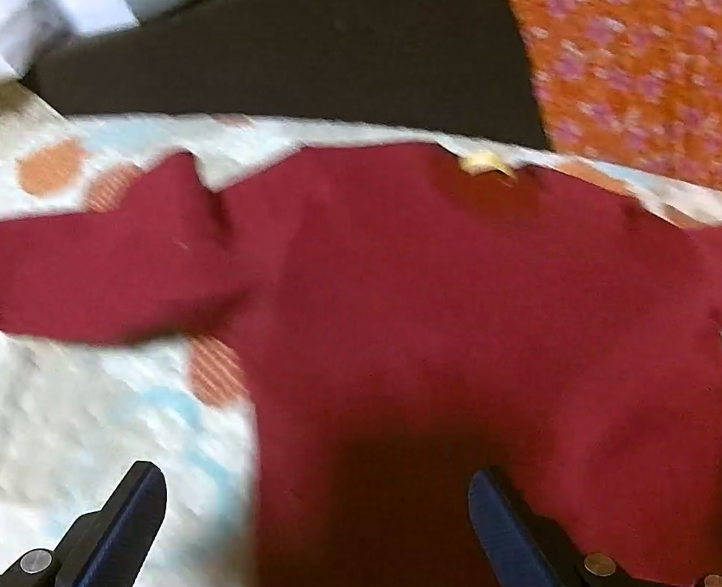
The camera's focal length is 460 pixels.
**Question:** Tell me how far into the scene the spot at pixel (386, 576) sits, measured from the camera. I need it in m. A rough figure will do.
**Answer:** 0.15 m.

**Question:** What's the distance from my viewpoint to the spot at pixel (671, 484)? I need it in m. A rough figure will do.
**Answer:** It's roughly 0.18 m from the lens.

**Question:** What's the z-distance of the spot at pixel (589, 326) from the camera? I need it in m. A rough figure will do.
**Answer:** The depth is 0.24 m.

**Question:** Check whether the distance from the camera to the spot at pixel (507, 41) is below 0.7 m. (yes/no)
**Answer:** yes

**Question:** I want to know how far the spot at pixel (386, 576) is from the spot at pixel (671, 484). I need it in m. A rough figure will do.
**Answer:** Best guess: 0.15 m.

**Question:** When you look at this picture and think about how far things are from the camera, which would you say is nearer, the spot at pixel (296, 358) or the spot at pixel (534, 235)?
**Answer:** That's the spot at pixel (296, 358).

**Question:** If you stretched a string from the spot at pixel (534, 235) straight to the spot at pixel (296, 358), how long would it be? I need it in m. A rough figure will do.
**Answer:** Roughly 0.20 m.

